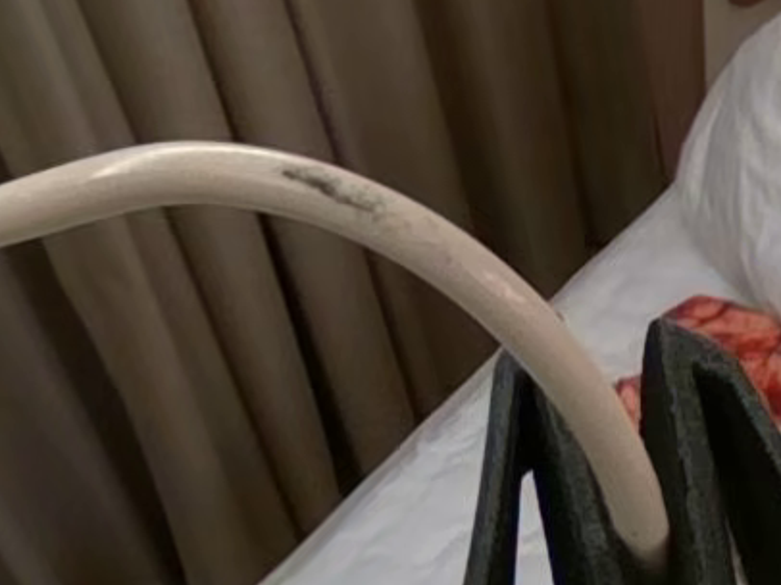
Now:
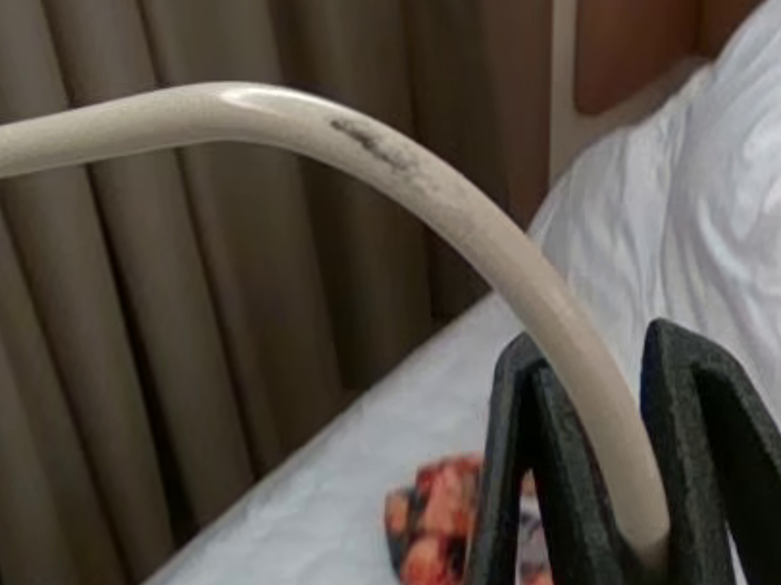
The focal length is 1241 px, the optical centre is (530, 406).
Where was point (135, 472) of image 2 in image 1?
[295, 418]
